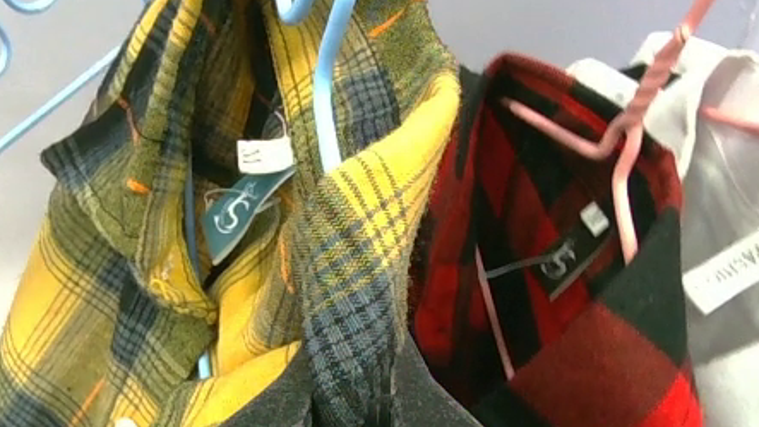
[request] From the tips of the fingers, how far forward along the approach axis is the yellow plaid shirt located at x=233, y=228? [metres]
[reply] About 0.039 m
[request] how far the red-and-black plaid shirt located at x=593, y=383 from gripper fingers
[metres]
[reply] About 0.066 m
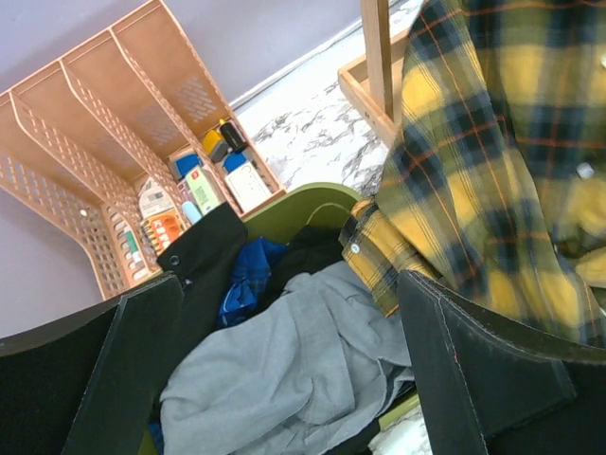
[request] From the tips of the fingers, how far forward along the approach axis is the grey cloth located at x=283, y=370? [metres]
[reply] About 0.056 m
